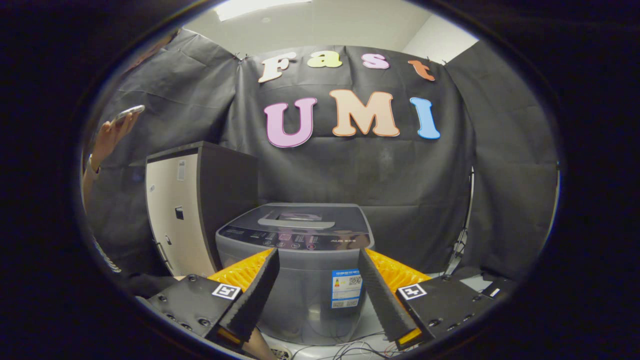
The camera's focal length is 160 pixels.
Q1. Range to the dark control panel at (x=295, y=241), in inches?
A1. 12.8 in

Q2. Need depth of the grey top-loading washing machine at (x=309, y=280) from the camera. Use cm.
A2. 28.8 cm

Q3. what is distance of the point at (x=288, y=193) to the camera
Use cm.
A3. 79.1 cm

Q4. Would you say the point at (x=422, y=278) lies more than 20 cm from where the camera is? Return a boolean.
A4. False

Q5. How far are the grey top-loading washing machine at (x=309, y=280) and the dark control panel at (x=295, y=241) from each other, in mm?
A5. 102 mm

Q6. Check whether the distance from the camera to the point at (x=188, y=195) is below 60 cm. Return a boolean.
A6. True

